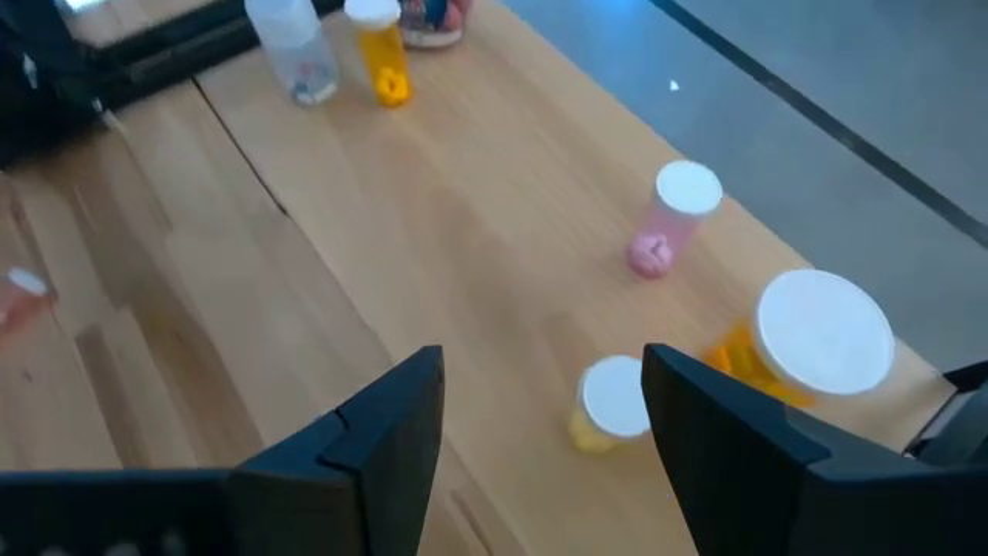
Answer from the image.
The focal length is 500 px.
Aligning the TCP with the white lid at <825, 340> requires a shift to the right.
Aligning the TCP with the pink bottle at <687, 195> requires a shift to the right.
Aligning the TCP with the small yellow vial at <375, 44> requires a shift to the left.
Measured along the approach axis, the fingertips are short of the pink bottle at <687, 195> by 10.2 centimetres.
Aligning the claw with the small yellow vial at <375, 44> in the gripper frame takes 7.9 centimetres to the left and 7.9 centimetres up.
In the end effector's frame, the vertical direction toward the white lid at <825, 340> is down.
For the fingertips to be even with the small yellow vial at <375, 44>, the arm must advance 19.4 centimetres.
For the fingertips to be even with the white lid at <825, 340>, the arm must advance 5.4 centimetres.
